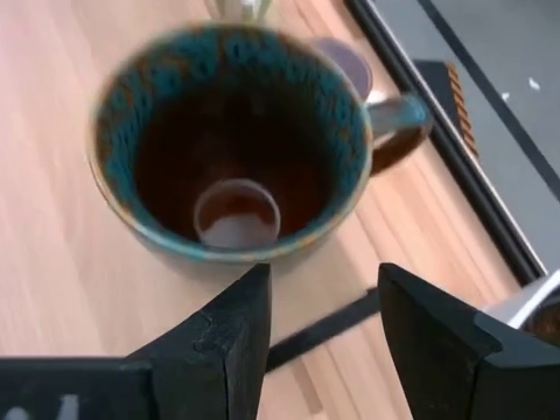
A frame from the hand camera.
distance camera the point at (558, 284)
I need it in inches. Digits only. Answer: 10.4
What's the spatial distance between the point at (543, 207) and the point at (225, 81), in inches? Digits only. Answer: 64.0
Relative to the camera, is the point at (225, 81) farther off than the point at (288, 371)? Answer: no
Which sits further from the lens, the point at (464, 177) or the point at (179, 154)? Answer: point at (464, 177)
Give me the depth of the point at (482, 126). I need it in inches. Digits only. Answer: 59.9
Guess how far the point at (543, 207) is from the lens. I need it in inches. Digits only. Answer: 55.9
